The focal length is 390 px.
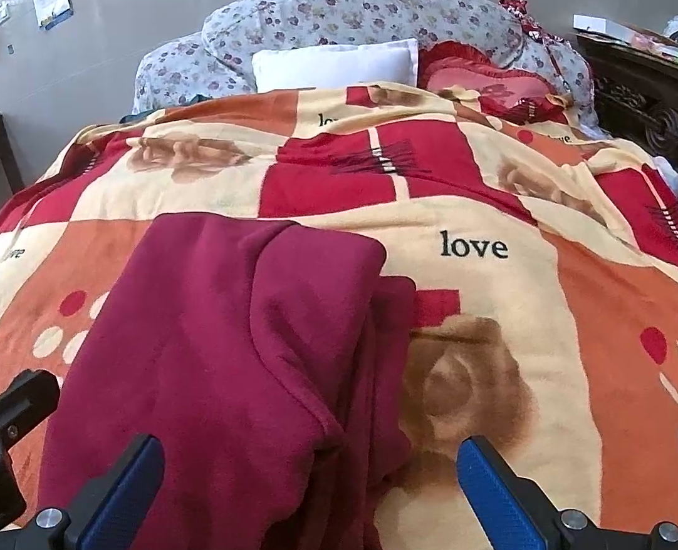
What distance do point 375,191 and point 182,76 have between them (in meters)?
0.87

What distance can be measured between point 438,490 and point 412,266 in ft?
0.55

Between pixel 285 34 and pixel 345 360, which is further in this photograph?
pixel 285 34

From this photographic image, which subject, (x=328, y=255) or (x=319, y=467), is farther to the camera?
(x=328, y=255)

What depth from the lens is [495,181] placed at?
1.418 ft

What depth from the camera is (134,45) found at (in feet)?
3.56

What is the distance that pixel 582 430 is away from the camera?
7.40 inches

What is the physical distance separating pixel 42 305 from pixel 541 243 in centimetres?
47.1

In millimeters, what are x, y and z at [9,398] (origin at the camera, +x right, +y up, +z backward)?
(-120, -40, -96)

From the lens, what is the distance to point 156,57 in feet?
2.97

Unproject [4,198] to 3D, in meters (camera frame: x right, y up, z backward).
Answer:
(-1.672, 0.475, -1.384)

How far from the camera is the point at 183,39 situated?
0.93m

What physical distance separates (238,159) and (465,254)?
1.002 feet

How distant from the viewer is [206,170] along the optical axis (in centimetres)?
40.9

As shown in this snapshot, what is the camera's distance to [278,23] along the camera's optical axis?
86.0 cm

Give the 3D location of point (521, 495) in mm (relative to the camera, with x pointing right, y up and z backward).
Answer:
(43, -48, -69)

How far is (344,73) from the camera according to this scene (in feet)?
2.66

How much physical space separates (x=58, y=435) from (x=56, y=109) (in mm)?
1695

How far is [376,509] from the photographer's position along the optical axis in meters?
0.16

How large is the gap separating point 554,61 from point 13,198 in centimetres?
130.4

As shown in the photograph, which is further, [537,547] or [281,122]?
[281,122]

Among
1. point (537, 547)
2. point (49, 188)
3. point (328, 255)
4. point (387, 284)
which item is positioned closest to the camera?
point (537, 547)

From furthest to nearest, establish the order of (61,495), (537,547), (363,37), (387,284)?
(363,37)
(387,284)
(61,495)
(537,547)
